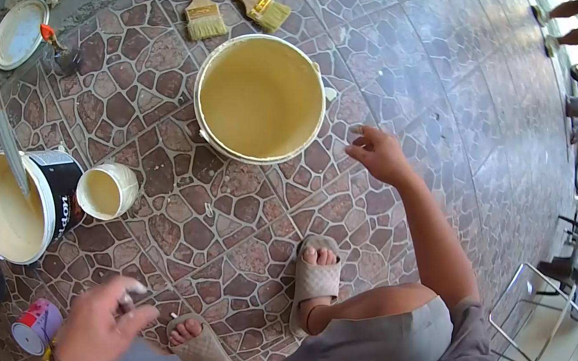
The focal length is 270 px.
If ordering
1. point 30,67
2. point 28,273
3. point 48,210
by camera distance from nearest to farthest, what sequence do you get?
point 48,210 → point 30,67 → point 28,273

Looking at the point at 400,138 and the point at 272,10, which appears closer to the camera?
the point at 272,10

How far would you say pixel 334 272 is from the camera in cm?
57.9

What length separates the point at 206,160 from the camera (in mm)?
503

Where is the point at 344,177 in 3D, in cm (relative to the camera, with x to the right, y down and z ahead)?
(12.4, -0.6, 60.5)

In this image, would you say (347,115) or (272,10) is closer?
(272,10)

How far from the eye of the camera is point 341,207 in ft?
2.006

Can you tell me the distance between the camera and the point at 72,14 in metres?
0.345

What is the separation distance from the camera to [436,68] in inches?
26.10

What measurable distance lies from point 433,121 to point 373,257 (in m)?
0.401

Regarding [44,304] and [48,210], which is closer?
[48,210]

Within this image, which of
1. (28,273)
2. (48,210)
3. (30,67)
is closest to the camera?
(48,210)

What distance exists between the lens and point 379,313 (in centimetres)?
24.8

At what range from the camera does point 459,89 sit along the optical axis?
70.3cm

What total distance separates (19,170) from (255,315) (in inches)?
21.95

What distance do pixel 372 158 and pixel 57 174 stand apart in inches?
20.08

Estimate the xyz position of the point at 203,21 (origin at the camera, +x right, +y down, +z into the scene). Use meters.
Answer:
(-0.161, -0.316, 0.455)

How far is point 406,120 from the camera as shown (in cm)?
64.4

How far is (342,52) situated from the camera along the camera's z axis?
57.0 cm

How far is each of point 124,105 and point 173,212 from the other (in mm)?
234

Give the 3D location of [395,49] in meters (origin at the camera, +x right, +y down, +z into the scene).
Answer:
(0.289, -0.334, 0.612)

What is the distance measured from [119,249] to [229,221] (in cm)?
24.2

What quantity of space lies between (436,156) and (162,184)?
27.52 inches
